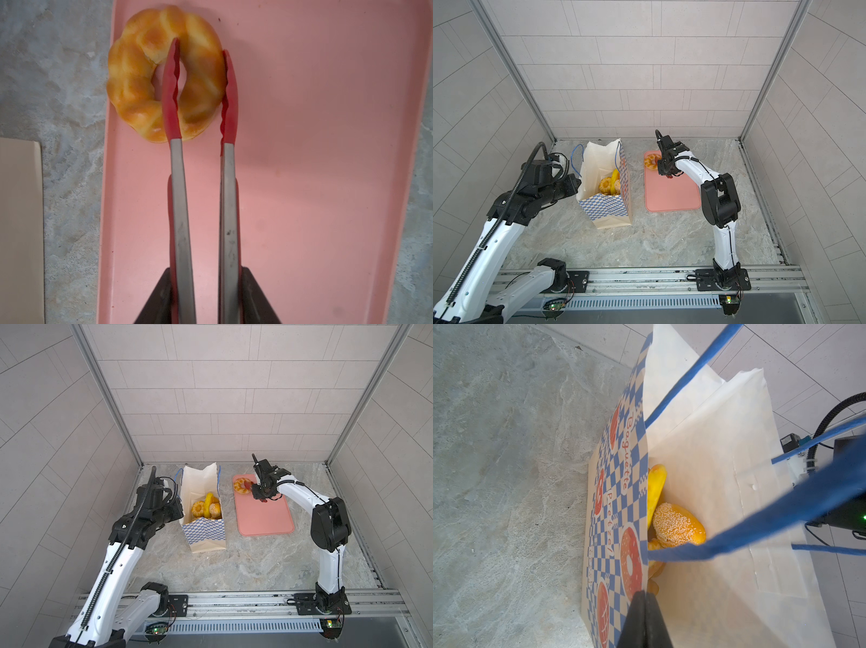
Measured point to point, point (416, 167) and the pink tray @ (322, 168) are 84 millimetres apart.
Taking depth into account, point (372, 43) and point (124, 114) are 221 millimetres apart.
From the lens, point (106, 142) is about 169 millimetres away.
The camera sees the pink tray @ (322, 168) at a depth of 174 millimetres.
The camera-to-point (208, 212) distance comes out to 175 millimetres.
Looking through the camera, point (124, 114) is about 154 millimetres away.
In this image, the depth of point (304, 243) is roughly 174 millimetres.
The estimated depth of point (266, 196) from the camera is 174 millimetres.
